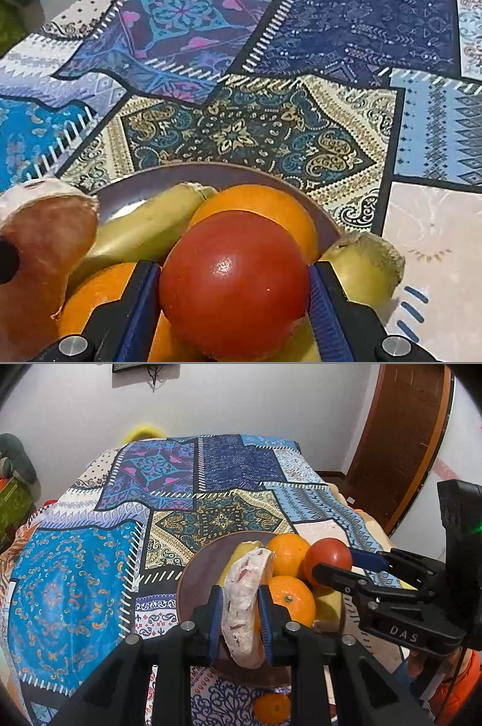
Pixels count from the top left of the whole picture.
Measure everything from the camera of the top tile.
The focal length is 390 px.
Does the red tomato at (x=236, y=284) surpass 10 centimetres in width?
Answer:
No
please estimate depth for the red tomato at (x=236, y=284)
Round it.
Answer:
About 10 centimetres
